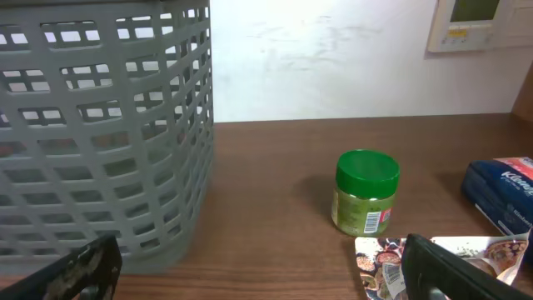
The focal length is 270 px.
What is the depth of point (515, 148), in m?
0.472
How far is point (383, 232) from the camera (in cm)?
31.5
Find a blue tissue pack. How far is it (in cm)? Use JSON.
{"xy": [496, 187], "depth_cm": 31.0}
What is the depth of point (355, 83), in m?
0.580
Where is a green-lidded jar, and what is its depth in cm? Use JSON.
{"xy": [367, 175], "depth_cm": 27.6}
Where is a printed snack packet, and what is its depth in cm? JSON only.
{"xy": [493, 253], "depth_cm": 22.3}
